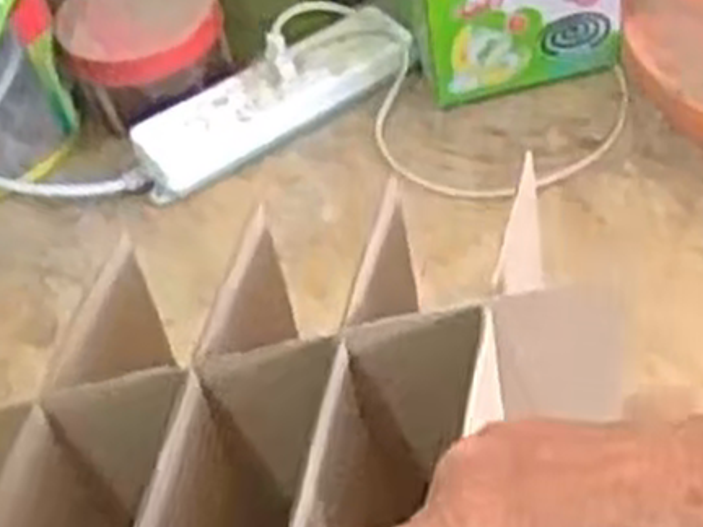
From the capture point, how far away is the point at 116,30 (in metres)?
0.863

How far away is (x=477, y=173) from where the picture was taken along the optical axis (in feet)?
2.679

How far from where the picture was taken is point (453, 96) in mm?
868

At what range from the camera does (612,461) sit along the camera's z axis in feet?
0.993

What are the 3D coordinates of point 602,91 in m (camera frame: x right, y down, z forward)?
(0.168, -0.114, 0.853)

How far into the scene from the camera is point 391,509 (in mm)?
528

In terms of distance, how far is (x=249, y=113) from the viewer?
0.854m

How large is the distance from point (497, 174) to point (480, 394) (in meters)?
0.313

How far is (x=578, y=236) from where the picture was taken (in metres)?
0.769

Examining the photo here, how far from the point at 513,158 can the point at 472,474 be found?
0.533 meters

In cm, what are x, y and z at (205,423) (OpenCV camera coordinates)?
(-5.4, 6.0, 50.7)

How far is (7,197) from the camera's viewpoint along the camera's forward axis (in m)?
0.880

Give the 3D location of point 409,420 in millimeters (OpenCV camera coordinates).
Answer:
(24, 62, 523)

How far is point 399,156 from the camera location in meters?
0.836

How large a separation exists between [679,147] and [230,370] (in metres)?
0.387

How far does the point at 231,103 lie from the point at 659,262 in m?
0.301
